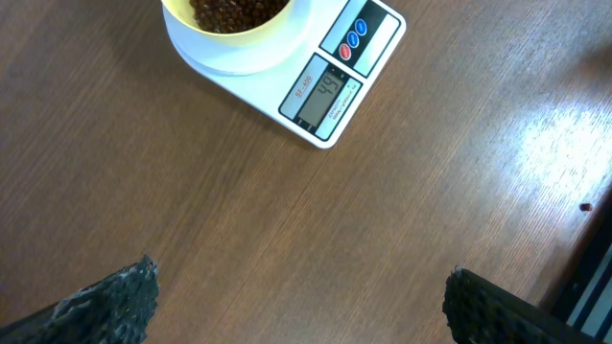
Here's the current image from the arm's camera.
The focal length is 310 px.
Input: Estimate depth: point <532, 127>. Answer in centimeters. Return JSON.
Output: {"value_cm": 30.4}
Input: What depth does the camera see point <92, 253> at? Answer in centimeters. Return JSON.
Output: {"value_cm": 30.9}
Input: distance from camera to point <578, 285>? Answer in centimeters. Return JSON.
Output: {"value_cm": 28.7}
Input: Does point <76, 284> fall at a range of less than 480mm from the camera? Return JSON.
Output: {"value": true}
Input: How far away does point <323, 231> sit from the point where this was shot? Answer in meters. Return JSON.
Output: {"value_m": 0.303}
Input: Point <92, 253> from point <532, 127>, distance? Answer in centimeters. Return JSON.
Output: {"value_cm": 45.5}
